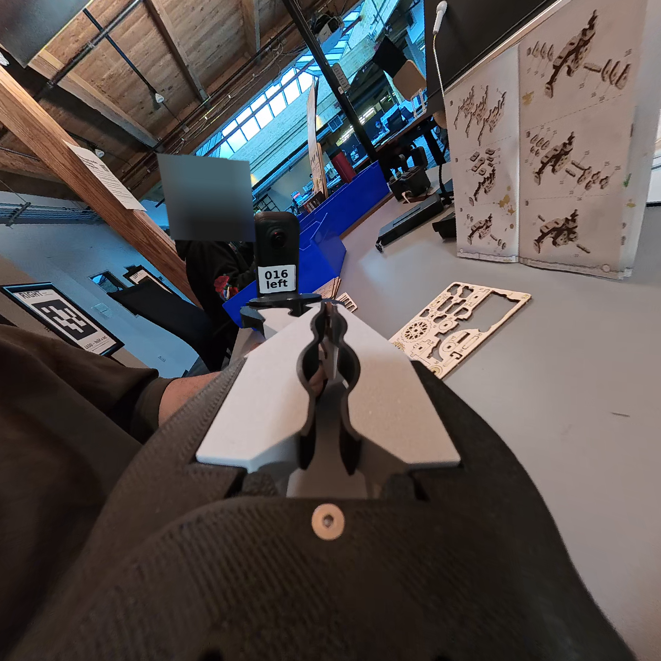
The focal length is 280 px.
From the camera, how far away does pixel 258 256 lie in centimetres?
27.4

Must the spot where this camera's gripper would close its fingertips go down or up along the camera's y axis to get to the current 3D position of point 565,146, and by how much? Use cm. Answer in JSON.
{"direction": "up", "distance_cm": 11.2}

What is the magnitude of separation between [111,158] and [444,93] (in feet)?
21.754

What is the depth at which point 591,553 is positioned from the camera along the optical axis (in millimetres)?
110

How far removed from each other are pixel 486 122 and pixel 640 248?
158 mm

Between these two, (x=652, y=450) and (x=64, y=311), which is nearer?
(x=652, y=450)

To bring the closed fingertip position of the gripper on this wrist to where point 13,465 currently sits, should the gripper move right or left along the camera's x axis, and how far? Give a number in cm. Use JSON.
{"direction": "left", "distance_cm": 28.0}

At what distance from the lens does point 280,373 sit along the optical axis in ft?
0.290

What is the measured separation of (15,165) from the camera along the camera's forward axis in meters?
3.328

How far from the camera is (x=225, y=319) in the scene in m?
1.275

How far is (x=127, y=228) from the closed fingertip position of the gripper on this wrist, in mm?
2166

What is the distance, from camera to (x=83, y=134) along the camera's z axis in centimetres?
401.0

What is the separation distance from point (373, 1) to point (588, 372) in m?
7.561

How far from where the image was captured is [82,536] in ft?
0.818

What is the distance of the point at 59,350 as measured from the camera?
35.8cm

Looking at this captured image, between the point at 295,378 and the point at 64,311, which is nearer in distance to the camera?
the point at 295,378

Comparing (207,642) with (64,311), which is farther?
(64,311)

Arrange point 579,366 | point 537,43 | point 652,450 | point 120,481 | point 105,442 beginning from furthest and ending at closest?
point 105,442 > point 537,43 > point 579,366 > point 652,450 > point 120,481

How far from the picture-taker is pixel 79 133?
393.2 centimetres

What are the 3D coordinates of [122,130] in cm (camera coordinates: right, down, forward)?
(-338.4, -323.8, 450.1)

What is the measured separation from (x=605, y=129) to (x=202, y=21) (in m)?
5.856

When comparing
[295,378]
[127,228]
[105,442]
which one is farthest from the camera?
[127,228]

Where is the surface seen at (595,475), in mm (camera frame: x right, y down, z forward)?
(120, 66, 126)

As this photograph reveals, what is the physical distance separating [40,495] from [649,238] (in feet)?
1.732

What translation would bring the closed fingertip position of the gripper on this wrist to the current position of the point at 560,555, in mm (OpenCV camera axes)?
(41, 54, -103)

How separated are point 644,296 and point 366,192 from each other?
0.851m

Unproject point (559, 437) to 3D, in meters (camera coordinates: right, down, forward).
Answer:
(0.119, 0.056, 0.144)
